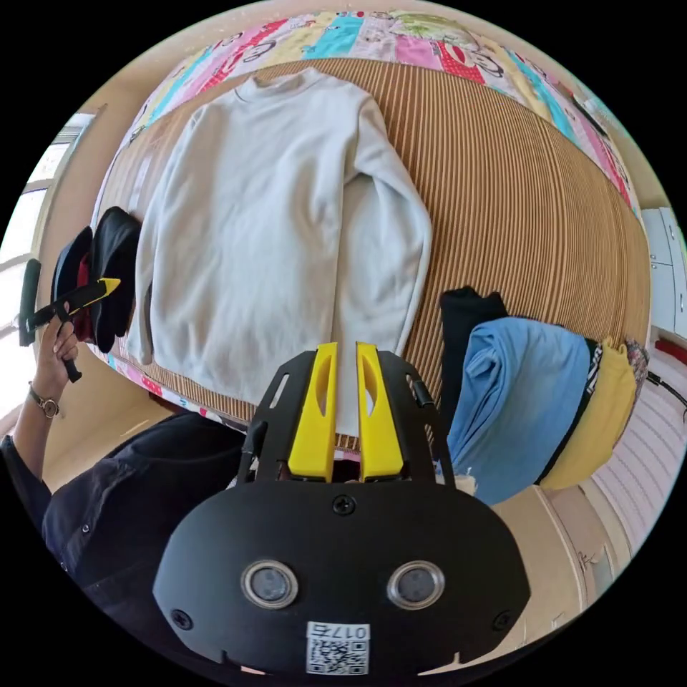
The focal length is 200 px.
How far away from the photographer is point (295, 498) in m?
0.045

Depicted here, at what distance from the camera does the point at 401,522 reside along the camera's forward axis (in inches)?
1.55

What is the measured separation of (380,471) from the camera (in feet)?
0.192

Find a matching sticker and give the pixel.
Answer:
(338, 647)

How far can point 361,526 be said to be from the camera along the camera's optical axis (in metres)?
0.039

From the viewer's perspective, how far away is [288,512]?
4.2cm

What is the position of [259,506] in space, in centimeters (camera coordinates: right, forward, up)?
(-2.3, 4.2, -4.3)

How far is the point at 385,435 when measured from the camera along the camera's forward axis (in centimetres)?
6.9

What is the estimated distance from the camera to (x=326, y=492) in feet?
0.154

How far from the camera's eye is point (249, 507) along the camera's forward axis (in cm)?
4.2
